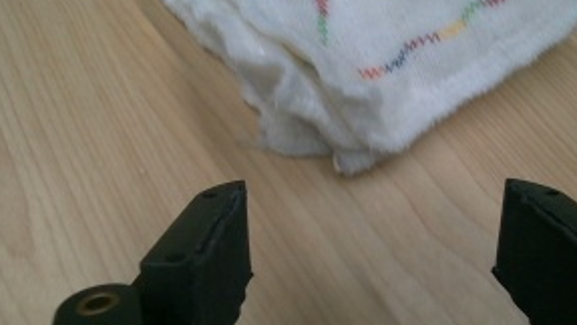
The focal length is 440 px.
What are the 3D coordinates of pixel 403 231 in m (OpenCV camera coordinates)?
(0.038, 0.023, 0.142)

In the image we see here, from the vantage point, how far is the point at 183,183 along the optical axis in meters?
0.145

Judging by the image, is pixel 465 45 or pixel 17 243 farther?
pixel 465 45

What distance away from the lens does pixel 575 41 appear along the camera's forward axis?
7.27 inches

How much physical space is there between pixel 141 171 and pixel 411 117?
0.093 meters

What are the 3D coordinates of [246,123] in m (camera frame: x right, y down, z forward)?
(-0.014, -0.014, 0.155)

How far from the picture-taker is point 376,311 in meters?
0.131

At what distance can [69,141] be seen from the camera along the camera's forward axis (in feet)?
0.488

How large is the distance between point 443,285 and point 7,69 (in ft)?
0.531

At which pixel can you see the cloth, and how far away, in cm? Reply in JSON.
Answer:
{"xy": [385, 29], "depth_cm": 16.1}

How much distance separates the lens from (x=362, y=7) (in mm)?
163

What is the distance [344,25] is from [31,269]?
0.127m

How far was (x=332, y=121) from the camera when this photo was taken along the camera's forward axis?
14.3 cm

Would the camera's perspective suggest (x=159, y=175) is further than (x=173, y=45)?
No

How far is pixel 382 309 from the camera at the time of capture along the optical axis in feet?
0.431

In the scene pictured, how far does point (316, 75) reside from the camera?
0.141m

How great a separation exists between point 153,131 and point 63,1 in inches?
2.55
